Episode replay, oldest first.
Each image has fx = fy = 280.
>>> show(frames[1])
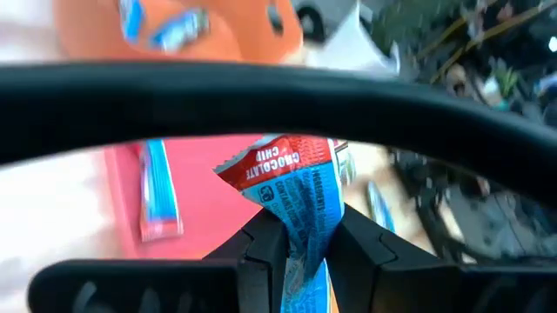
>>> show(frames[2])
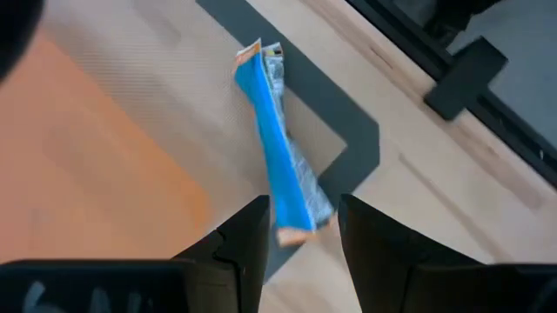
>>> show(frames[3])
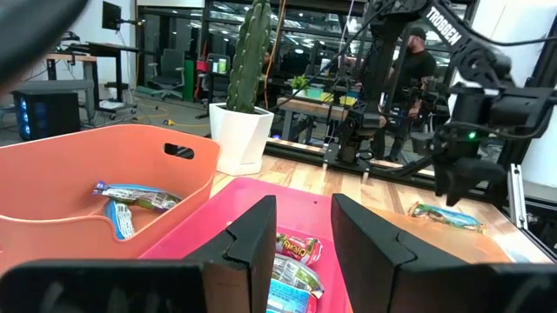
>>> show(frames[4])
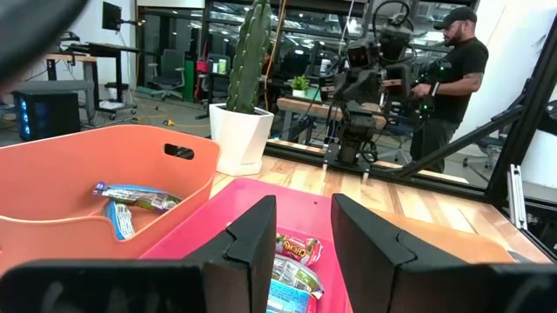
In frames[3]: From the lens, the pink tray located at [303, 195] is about 45.3 centimetres away.
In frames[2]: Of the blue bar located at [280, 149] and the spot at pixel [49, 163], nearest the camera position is the blue bar located at [280, 149].
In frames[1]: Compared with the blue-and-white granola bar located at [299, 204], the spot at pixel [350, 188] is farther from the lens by 46.6 centimetres.
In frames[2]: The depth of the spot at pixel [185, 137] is 21.6 centimetres.
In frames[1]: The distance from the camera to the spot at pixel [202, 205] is 33.7 centimetres.
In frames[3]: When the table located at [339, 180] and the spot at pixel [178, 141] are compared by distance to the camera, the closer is the spot at pixel [178, 141].
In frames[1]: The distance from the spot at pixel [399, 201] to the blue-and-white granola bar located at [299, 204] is 63.3 centimetres.
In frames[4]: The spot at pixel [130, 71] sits 463.8 centimetres from the camera.
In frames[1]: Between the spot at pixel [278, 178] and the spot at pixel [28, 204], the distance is 26.7 centimetres.
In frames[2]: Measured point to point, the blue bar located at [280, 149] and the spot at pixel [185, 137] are 8.0 centimetres apart.
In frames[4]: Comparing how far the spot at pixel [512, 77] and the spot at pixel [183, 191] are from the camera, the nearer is the spot at pixel [183, 191].
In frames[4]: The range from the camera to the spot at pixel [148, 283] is 3.5 centimetres.
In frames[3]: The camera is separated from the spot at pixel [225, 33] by 455.1 centimetres.
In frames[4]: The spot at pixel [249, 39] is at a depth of 59.7 centimetres.
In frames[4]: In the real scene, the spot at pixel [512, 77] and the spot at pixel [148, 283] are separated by 479.1 centimetres, point to point.
